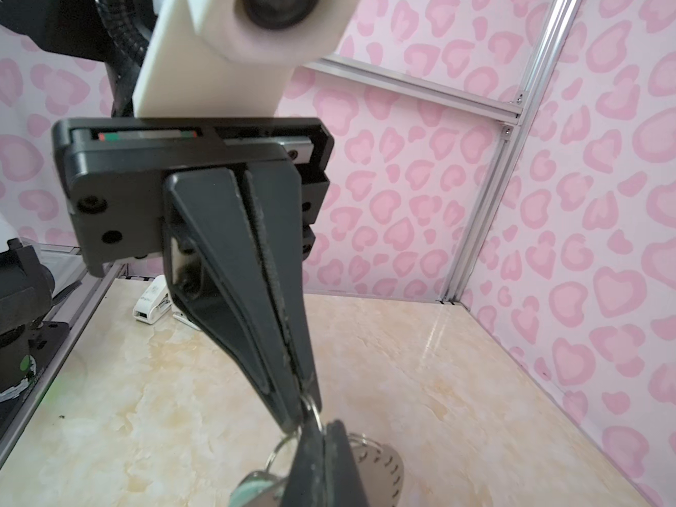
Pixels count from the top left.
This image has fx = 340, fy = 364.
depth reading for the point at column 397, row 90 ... 622 mm
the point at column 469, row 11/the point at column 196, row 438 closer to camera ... the point at column 196, row 438
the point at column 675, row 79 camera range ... 499 mm
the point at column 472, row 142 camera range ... 729 mm
